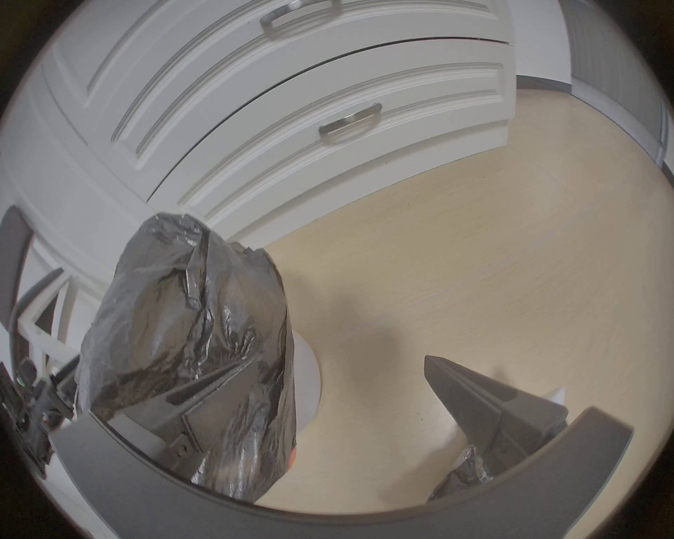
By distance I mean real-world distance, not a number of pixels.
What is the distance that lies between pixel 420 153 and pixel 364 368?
400 millimetres

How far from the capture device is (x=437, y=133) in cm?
27.3

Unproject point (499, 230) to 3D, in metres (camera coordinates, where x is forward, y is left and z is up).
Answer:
(0.232, -0.265, 0.065)

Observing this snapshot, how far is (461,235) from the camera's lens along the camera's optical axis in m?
0.257

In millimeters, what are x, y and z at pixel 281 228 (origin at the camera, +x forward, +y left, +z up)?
(398, 125, 95)

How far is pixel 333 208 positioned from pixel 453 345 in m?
0.336

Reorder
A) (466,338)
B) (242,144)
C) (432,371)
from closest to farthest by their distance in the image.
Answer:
(432,371) < (466,338) < (242,144)

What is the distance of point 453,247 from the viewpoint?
0.831 ft

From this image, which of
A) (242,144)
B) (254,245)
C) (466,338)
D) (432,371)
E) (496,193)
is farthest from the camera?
(254,245)

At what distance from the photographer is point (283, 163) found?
279mm

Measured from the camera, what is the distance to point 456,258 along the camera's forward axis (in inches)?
9.57

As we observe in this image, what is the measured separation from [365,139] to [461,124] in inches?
8.26

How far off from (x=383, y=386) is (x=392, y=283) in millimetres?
144

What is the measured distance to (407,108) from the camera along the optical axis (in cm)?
23.3

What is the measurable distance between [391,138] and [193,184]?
36.6 centimetres

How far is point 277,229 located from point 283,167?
14.7 cm

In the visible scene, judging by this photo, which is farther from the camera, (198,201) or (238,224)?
(238,224)

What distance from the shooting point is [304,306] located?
30.6 cm

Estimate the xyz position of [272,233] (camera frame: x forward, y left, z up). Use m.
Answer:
(0.402, 0.148, 0.084)

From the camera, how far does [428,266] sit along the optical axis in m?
0.255

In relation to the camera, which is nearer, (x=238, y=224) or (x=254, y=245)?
(x=238, y=224)

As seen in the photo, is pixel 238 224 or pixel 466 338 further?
pixel 238 224

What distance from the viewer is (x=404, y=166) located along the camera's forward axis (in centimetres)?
33.2
